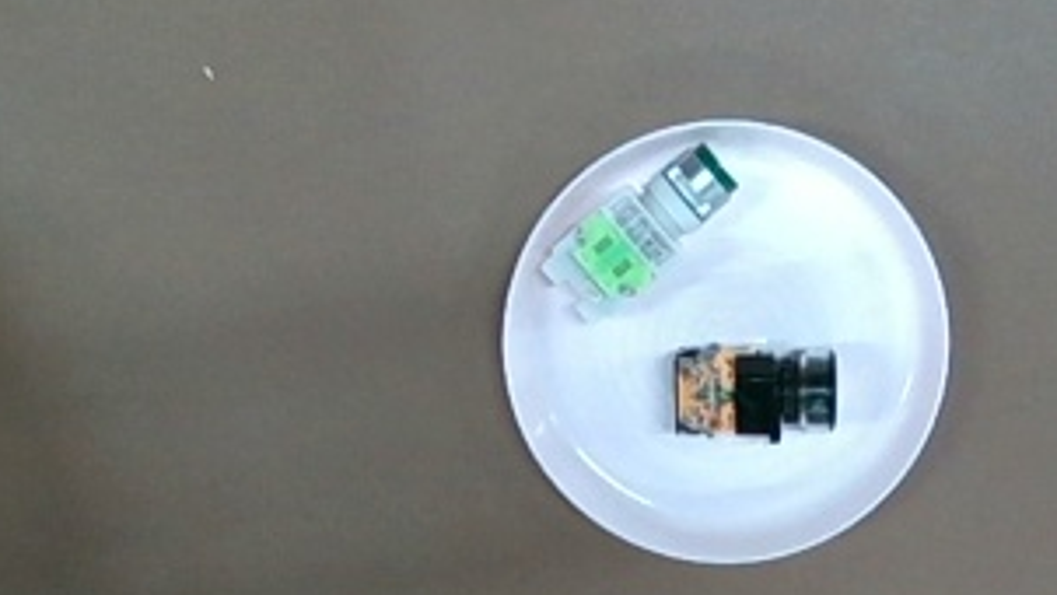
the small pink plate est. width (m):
0.19
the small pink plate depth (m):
0.58
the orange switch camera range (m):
0.55
